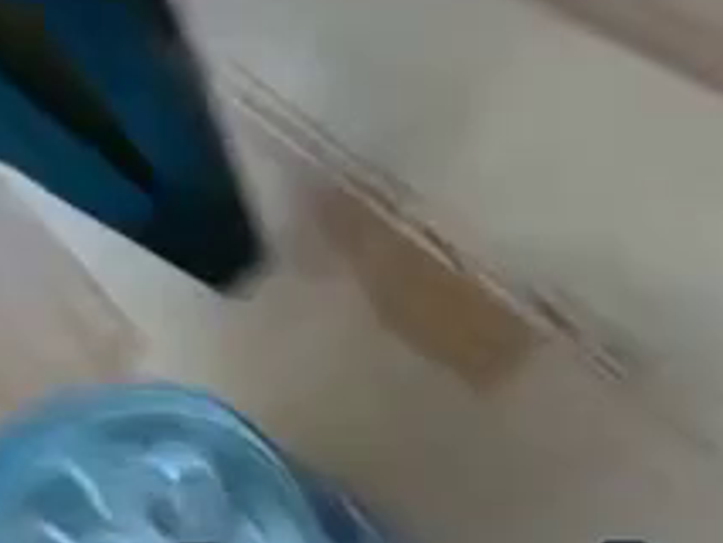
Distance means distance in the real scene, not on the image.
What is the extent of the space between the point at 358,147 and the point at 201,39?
0.057 meters

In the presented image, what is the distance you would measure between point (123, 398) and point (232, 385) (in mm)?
38

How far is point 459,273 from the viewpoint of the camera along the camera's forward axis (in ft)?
0.571

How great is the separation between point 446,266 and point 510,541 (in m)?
0.047

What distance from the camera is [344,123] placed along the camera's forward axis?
0.203 metres

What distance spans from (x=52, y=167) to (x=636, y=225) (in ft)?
0.286

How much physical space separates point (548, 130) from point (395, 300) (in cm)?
3.6

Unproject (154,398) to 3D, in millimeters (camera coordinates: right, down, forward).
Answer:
(-28, 17, 147)

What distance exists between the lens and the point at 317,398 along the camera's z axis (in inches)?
6.92

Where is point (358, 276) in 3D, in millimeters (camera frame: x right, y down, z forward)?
(-1, 1, 184)

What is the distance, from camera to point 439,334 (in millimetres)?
170

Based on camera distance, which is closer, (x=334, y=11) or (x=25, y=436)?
(x=25, y=436)

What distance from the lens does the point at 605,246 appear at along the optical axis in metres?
0.163

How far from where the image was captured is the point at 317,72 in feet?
0.699

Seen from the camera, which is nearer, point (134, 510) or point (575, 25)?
point (134, 510)

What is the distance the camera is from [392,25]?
0.209m

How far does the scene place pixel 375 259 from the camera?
18.4 centimetres

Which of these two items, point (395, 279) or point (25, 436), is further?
point (395, 279)

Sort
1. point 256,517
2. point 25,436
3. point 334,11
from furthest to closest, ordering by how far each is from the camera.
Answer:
point 334,11 > point 25,436 > point 256,517

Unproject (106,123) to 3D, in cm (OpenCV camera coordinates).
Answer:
(-3.9, -2.2, 17.3)

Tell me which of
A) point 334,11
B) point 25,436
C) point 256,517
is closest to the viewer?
point 256,517

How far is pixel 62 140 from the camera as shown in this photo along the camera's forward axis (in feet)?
0.546
